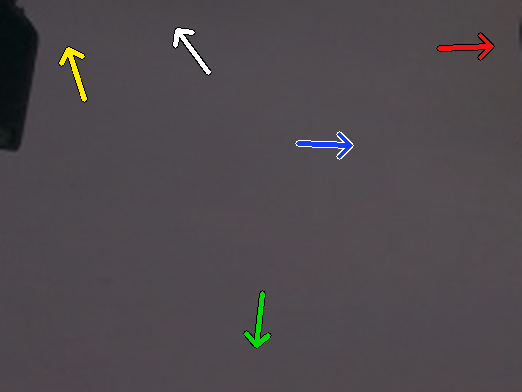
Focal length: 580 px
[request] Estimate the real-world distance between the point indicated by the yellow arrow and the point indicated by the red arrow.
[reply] ~16 centimeters
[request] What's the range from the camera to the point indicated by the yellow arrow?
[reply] Roughly 21 centimeters from the viewpoint.
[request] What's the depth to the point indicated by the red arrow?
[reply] Looks like 22 centimeters.
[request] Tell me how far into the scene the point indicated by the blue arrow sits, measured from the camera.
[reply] Looks like 26 centimeters.
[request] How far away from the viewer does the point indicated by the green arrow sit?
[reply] 37 centimeters, roughly.
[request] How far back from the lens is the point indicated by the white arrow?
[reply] Looks like 21 centimeters.
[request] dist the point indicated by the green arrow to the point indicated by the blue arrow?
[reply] Roughly 17 centimeters.
